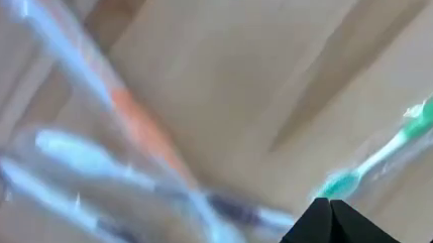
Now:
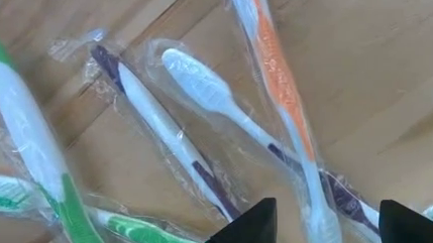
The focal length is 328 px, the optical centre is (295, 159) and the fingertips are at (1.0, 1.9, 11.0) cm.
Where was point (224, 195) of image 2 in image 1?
[135, 240]
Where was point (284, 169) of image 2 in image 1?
[176, 203]
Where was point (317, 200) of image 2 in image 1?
[212, 221]
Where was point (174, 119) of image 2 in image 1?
[66, 191]
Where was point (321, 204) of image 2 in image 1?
[217, 222]
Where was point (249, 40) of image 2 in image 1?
[109, 108]
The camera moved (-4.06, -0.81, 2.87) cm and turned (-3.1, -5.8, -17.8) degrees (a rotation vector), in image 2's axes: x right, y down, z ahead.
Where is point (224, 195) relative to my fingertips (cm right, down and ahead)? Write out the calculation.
Match in image 1: (135, 240)
Lens distortion: small
Without the rotation = (135, 240) rotated by (3.1, 5.8, 17.8) degrees = (162, 174)
Parallax in x = 162 - 224 = -62 px
Pixels from centre = 162 - 295 = -133 px
Depth = (focal length · move right - pixels from centre · move ahead) / parallax = (328 · (-4.06) - (-133) · 2.87) / (-62) = (-1331.68 - (-381.71)) / (-62) = -949.97 / (-62) = 15.3 cm
Right of the camera = (x - centre x) · depth / focal length = (224 - 295) · 15.3 / 328 = -3.3 cm
Down from the camera = (y - centre y) · depth / focal length = (195 - 159) · 15.3 / 328 = 1.7 cm
From the fingertips = (right, down, depth) - fingertips = (-3.3, 1.7, 15.3) - (1.0, 1.9, 11.0) = (-4.3, -0.2, 4.3) cm
Between the fingers? no
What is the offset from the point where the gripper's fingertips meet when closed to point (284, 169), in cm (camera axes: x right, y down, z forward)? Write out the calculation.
Match in image 1: (176, 203)
Lens distortion: small
Without the rotation = (176, 203) rotated by (3.1, 5.8, 17.8) degrees = (207, 152)
Parallax in x = 207 - 284 = -77 px
Pixels from centre = 207 - 295 = -88 px
Depth = (focal length · move right - pixels from centre · move ahead) / parallax = (328 · (-4.06) - (-88) · 2.87) / (-77) = (-1331.68 - (-252.56)) / (-77) = -1079.12 / (-77) = 14.0 cm
Right of the camera = (x - centre x) · depth / focal length = (284 - 295) · 14.0 / 328 = -0.5 cm
Down from the camera = (y - centre y) · depth / focal length = (169 - 159) · 14.0 / 328 = 0.4 cm
From the fingertips = (right, down, depth) - fingertips = (-0.5, 0.4, 14.0) - (1.0, 1.9, 11.0) = (-1.5, -1.5, 3.0) cm
Between the fingers? no
